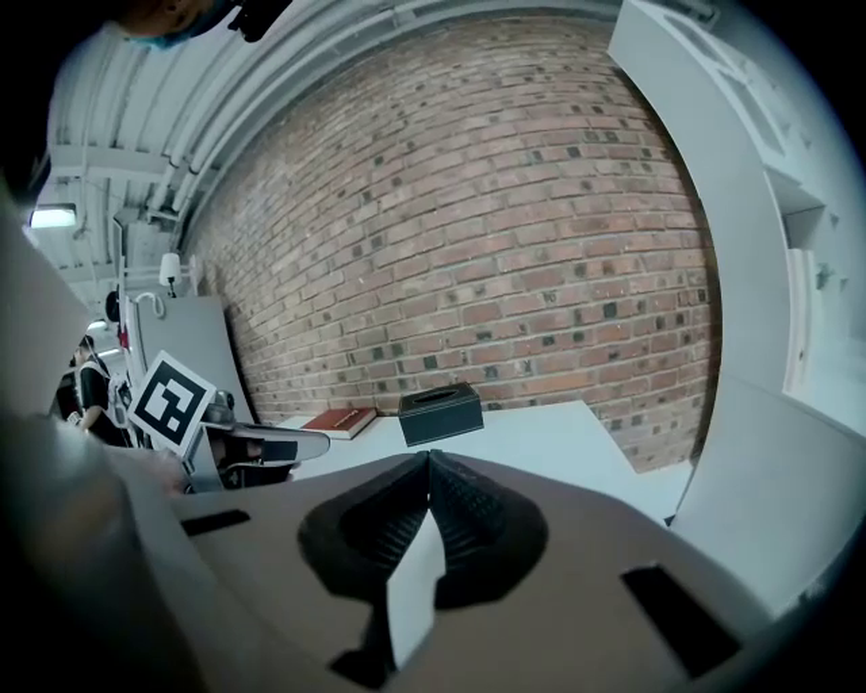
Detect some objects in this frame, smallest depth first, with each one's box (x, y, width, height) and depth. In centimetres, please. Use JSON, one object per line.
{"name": "black tissue box", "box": [398, 383, 85, 64], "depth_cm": 47.1}
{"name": "red book", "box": [302, 407, 74, 33], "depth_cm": 61.4}

